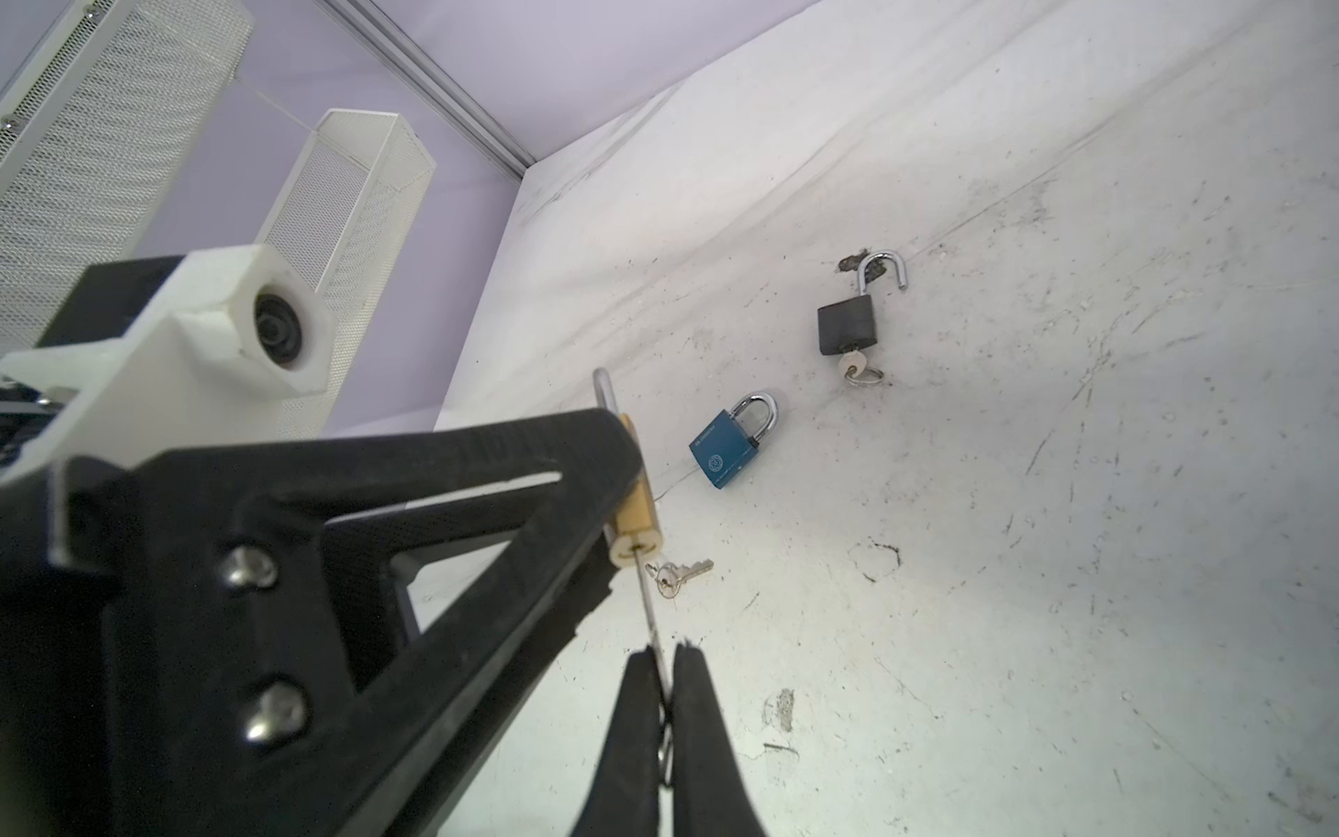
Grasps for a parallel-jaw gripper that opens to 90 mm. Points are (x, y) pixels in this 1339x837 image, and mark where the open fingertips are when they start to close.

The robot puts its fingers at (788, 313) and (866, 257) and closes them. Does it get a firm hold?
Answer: No

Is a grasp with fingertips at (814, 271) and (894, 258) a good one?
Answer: No

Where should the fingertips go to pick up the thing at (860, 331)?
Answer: [[807, 322], [898, 310]]

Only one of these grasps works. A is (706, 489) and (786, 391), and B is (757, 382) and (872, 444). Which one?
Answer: A

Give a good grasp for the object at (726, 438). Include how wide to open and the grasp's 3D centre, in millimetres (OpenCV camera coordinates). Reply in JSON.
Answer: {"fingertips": [[716, 409], [768, 467]], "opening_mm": 59, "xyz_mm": [52, 19, 309]}

